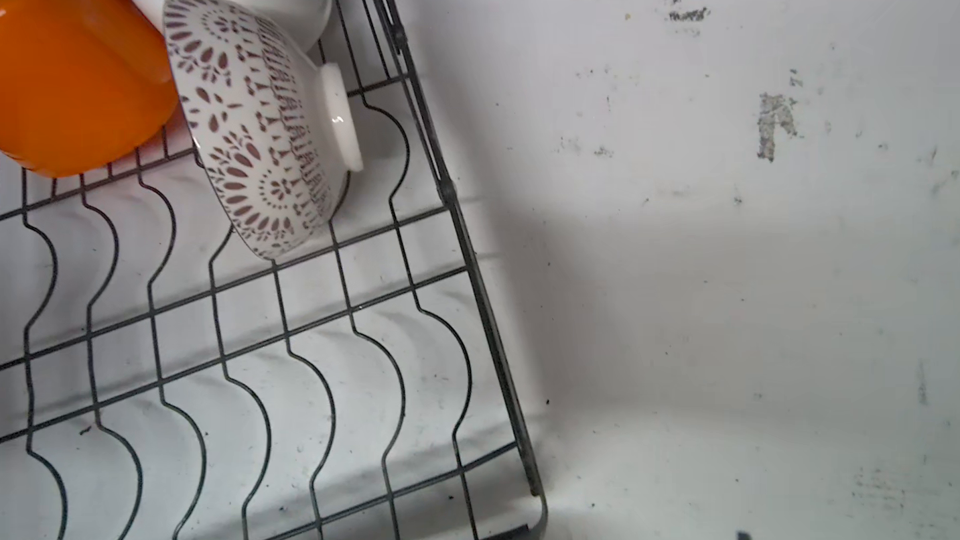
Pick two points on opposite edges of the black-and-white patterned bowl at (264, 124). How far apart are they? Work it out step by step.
Actual size ≈ 7.0 cm
Edges: (192, 137), (343, 86)
Size in the image = √((343 − 192)² + (137 − 86)²) = 159 px
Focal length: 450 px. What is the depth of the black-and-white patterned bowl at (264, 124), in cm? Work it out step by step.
Depth = focal length × actual size ÷ size in the image = 450 × 7.0 ÷ 159 = 19.8 cm
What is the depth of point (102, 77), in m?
0.24
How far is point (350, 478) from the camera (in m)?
0.23
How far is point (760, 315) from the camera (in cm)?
25.0
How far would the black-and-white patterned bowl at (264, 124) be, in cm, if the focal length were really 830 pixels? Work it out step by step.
Depth = focal length × actual size ÷ size in the image = 830 × 7.0 ÷ 159 = 36.5 cm
